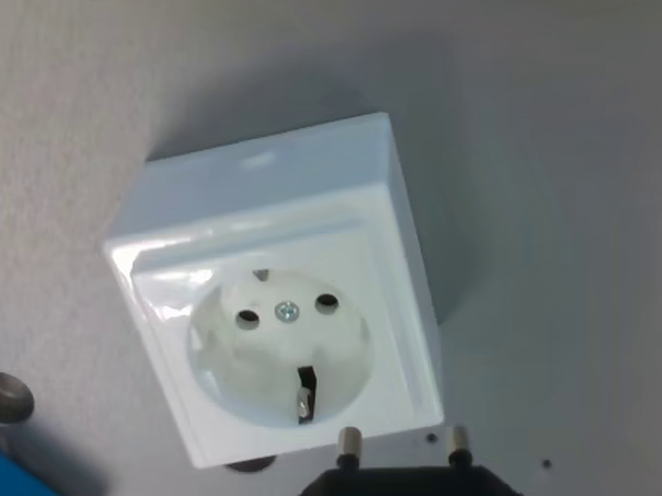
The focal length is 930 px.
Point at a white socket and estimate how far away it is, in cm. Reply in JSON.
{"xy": [267, 261], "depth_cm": 18.9}
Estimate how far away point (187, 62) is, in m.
0.22
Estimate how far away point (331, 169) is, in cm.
19.8
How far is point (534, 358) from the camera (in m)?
0.26
